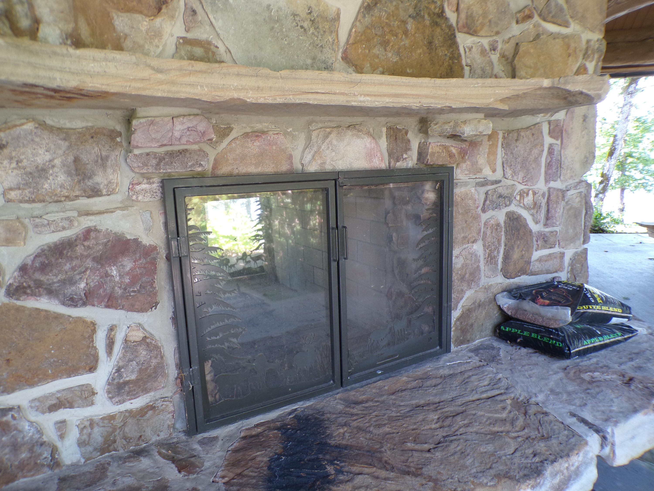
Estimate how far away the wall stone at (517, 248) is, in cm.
201.7
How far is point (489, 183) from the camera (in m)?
1.847
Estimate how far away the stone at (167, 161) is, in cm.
136.4
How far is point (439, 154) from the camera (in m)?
1.632
